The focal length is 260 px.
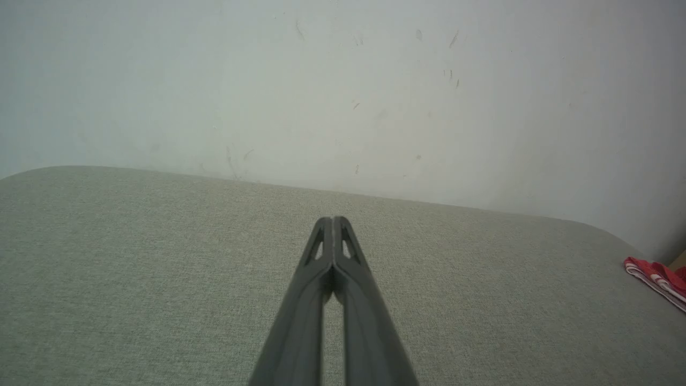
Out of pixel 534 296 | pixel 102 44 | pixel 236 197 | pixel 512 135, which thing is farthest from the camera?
pixel 512 135

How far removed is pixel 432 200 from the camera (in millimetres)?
626

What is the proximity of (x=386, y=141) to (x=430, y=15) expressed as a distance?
0.752 feet

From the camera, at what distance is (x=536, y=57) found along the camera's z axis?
0.474 m

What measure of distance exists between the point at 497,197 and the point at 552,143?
0.544 feet

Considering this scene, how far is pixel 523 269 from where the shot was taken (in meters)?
0.306

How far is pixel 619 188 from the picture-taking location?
65.1cm

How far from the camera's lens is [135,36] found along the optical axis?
0.422 m

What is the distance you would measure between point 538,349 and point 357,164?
0.419 metres

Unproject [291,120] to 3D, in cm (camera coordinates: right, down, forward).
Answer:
(-9.6, -12.6, 51.0)

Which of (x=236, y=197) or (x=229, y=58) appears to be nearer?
(x=236, y=197)

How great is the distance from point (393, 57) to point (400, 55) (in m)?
0.013

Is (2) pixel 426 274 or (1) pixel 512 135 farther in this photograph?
(1) pixel 512 135

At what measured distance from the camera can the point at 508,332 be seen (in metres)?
0.226

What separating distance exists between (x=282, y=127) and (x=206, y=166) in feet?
0.620

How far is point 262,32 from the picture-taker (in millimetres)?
429

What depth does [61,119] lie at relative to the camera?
18.99 inches

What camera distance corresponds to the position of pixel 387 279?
25.7cm

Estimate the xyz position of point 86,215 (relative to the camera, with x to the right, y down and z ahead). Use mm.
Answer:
(-277, 32, 276)

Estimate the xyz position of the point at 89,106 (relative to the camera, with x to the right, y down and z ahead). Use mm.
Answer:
(-473, -148, 476)

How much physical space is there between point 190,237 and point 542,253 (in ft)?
1.412

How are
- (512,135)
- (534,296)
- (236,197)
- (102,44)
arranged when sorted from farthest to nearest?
(512,135), (102,44), (236,197), (534,296)

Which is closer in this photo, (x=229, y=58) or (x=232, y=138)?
(x=229, y=58)
